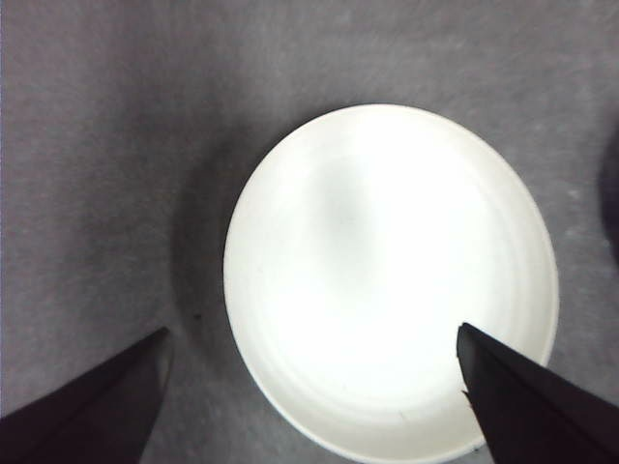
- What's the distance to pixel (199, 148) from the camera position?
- 263 mm
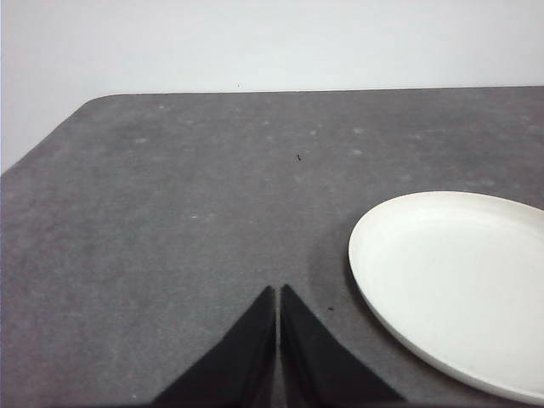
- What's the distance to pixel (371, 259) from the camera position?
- 303 mm
